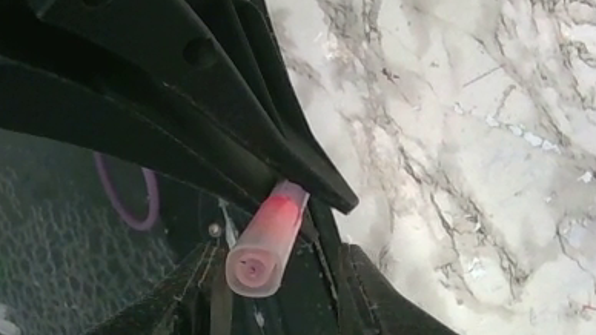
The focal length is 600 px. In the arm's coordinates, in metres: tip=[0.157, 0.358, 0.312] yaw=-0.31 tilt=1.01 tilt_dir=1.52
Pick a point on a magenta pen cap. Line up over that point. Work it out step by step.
Magenta pen cap: pixel (258, 257)
Going straight down, the gripper lands at: (282, 255)
Gap right in the image ≈ -0.003 m
Gap up in the image ≈ -0.001 m
Image right, in the arm's axes = (cos(yaw), sin(yaw)) = (cos(-0.31), sin(-0.31)) = (0.952, -0.305)
Image up, in the arm's axes = (-sin(yaw), cos(yaw)) = (0.305, 0.952)
Move = gap right * image right + gap up * image up = -0.003 * (0.952, -0.305) + (-0.001) * (0.305, 0.952) = (-0.003, 0.000) m
Target = tip + move = (0.157, 0.358) + (-0.003, 0.000) = (0.154, 0.358) m
Distance to move = sqrt((-0.003)^2 + 0.000^2) = 0.003 m
Lined up before the move (within 0.02 m)? 0.003 < 0.02, so yes
